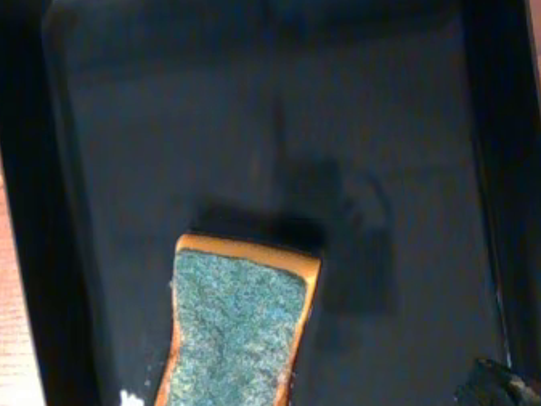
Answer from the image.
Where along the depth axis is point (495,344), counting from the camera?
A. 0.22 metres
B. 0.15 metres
A

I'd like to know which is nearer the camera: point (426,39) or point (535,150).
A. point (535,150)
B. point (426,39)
A

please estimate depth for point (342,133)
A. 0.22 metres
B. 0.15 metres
A

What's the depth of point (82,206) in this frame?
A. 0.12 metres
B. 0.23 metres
B

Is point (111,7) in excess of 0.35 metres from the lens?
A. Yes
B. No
B

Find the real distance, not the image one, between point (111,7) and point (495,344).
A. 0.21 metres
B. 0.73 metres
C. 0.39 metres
A

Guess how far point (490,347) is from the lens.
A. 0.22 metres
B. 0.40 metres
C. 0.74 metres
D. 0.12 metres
A

